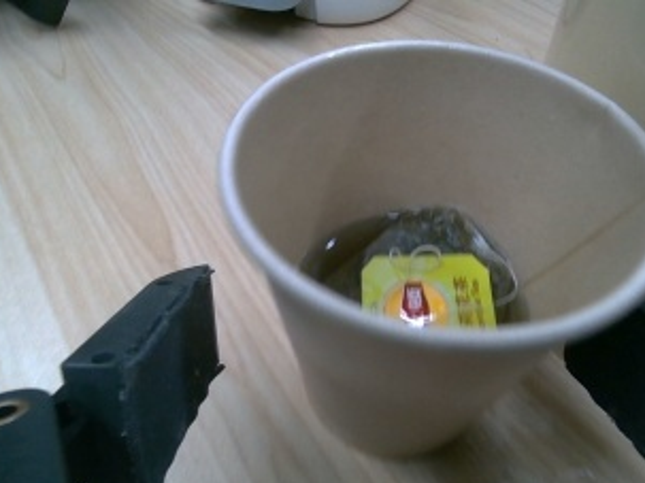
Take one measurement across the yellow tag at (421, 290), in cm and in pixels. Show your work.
True size ≈ 3.1 cm
Opposite edges: (362, 290), (490, 290)
Apparent size = 490 - 362 = 128 px
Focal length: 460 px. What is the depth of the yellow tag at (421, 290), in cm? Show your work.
Depth = focal length * true size / apparent size = 460 * 3.1 / 128 = 11.1 cm
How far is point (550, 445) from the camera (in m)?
0.13
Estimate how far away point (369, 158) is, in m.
0.12
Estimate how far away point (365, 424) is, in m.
0.10
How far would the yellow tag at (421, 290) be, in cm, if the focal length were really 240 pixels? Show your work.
Depth = focal length * true size / apparent size = 240 * 3.1 / 128 = 5.8 cm
